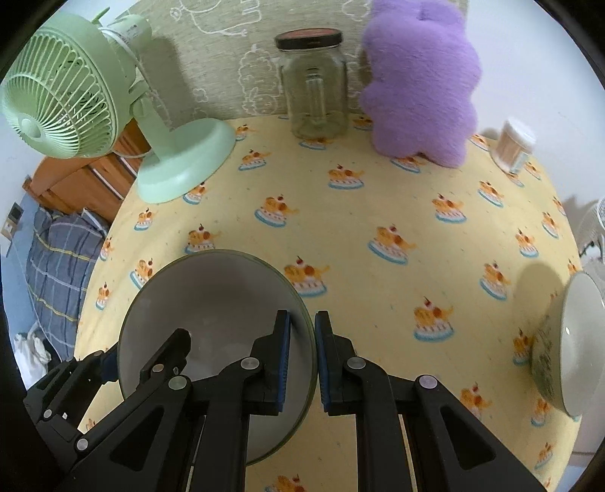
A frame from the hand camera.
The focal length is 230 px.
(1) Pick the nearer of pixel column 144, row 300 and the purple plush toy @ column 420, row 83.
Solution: Pretty sure it's pixel column 144, row 300.
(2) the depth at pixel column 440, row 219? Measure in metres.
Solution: That's 0.20 metres.
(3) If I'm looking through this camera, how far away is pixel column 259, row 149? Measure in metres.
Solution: I'd say 0.27 metres.
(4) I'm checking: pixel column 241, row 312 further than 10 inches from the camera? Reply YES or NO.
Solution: NO
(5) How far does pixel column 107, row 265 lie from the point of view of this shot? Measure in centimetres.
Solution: Looks like 24 centimetres.
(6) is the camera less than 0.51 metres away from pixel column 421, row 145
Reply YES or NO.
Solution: YES
